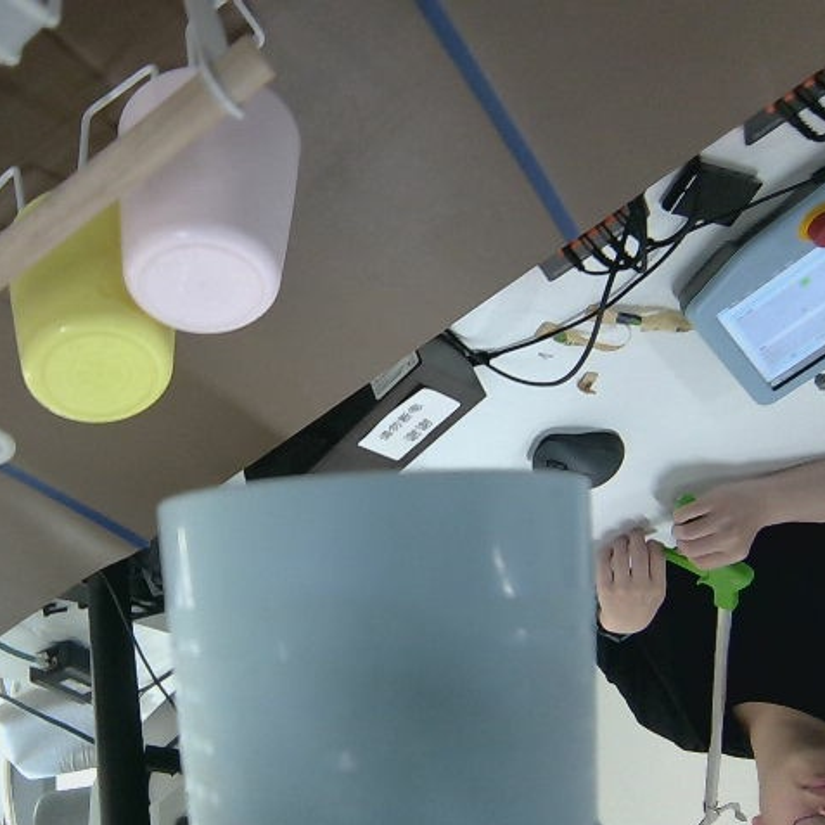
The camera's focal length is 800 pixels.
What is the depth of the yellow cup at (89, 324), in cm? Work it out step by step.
Physical size: about 4.9 cm
Edges: (19, 357), (136, 304)
Apparent size = sqrt((136 - 19)^2 + (357 - 304)^2) = 128 px
Depth = focal length * physical size / apparent size = 800 * 4.9 / 128 = 30.6 cm
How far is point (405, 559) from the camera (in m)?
0.087
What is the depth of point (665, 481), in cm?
95.1
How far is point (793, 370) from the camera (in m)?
0.795
